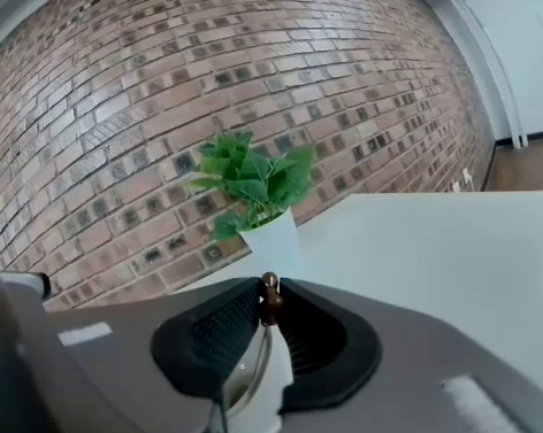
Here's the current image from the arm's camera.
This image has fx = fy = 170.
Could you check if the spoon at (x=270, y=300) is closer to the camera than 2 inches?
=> No.
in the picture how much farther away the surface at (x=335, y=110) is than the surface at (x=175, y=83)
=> 5.1 inches.
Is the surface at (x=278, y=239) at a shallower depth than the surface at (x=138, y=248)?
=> Yes.
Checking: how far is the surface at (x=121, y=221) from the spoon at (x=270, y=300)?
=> 18.2 inches.
